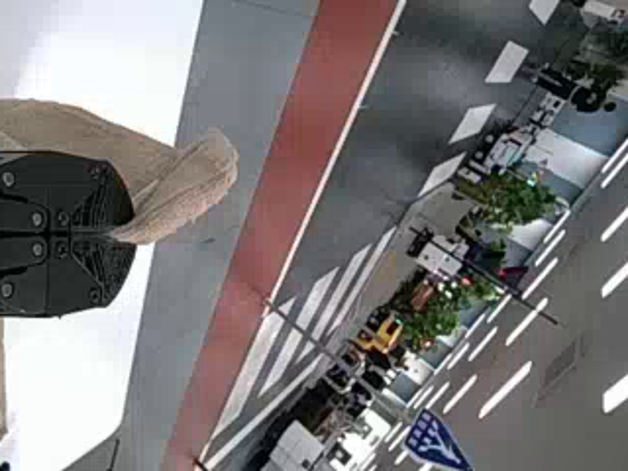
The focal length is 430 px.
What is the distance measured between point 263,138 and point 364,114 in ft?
3.914

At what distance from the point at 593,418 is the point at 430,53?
340.6 cm

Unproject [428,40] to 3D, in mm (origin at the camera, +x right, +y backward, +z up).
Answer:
(904, -3436, 1553)

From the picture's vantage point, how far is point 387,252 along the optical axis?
7.280 meters

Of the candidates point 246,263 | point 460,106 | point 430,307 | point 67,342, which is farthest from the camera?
point 430,307

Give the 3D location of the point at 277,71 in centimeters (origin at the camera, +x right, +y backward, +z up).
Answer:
(-18.0, -206.0, 80.1)

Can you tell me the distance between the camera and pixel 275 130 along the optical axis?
7.734 feet

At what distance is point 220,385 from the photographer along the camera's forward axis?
4225 mm

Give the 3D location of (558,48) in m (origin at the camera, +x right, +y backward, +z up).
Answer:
(5.351, -9.725, 4.132)

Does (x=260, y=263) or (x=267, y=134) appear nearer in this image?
(x=267, y=134)

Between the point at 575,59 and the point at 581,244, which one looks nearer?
the point at 581,244

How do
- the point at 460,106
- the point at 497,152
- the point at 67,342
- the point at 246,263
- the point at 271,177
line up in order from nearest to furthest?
1. the point at 67,342
2. the point at 271,177
3. the point at 246,263
4. the point at 460,106
5. the point at 497,152

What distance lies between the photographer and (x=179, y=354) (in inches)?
119.01

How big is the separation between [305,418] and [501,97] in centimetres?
726.6

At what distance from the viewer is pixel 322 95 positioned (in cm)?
255.9

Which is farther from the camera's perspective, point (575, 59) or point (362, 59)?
point (575, 59)

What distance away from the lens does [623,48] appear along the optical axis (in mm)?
11518

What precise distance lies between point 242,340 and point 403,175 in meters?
2.807

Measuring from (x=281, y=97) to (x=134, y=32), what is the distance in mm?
1871

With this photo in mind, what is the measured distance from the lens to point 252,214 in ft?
8.915

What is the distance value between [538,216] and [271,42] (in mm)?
8584

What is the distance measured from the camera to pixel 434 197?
7.797 meters

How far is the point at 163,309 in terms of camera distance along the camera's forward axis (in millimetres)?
2495
